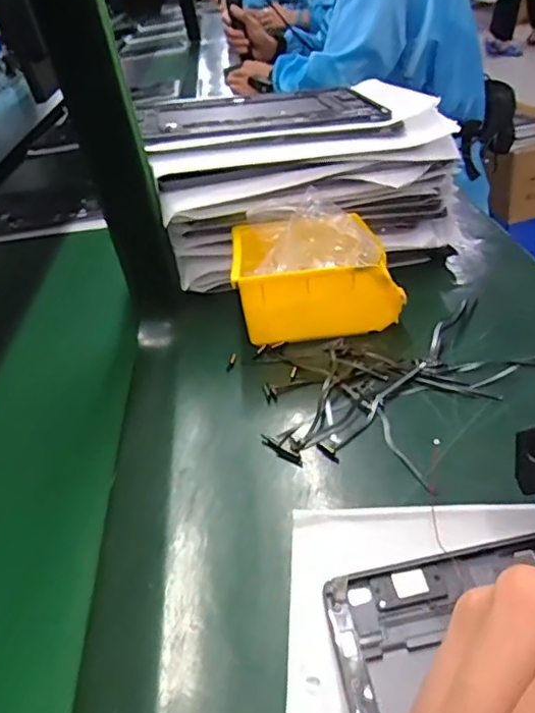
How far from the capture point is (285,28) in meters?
1.40

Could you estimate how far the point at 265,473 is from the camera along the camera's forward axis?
0.39 meters

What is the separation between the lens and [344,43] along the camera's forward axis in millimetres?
1055

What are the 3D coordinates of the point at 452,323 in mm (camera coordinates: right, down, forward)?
(156, -28, 487)

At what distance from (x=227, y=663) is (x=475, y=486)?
0.565 feet

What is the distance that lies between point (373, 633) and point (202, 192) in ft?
1.25

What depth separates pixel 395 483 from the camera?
14.32 inches

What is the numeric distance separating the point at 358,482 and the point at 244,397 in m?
0.13

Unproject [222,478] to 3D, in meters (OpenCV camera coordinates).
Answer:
(-0.030, 0.081, 0.393)

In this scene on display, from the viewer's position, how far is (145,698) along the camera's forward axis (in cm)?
28.1

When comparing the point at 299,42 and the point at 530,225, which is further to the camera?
the point at 530,225

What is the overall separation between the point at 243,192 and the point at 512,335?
0.867 ft

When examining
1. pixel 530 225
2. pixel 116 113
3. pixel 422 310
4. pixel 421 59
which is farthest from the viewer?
pixel 530 225

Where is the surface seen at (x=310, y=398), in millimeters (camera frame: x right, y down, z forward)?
(33, 32, 447)

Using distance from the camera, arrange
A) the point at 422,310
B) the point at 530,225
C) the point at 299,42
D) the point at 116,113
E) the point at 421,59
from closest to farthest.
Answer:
the point at 116,113 → the point at 422,310 → the point at 421,59 → the point at 299,42 → the point at 530,225

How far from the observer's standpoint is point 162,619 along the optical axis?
0.31 meters

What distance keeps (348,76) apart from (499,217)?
73.2cm

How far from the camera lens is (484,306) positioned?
1.711 ft

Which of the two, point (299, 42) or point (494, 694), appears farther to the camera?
point (299, 42)

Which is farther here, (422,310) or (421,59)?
(421,59)

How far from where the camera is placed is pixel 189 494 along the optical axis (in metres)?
0.38

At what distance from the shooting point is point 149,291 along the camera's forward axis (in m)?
0.53

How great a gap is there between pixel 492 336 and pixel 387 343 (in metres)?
0.09
